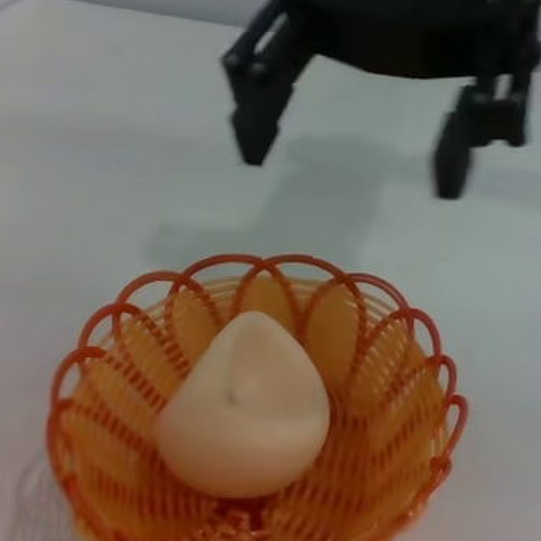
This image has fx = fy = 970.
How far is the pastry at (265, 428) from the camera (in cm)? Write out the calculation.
Physical size ≈ 5.0 cm
Edge pixels: (190, 373), (312, 463)
Size in pixels = √((312 - 190)² + (463 - 373)²) = 152 px
Depth = focal length · physical size / size in pixels = 970 · 5.0 / 152 = 31.9 cm
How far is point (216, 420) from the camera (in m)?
0.310
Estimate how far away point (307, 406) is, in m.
0.327
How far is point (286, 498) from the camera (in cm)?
32.8
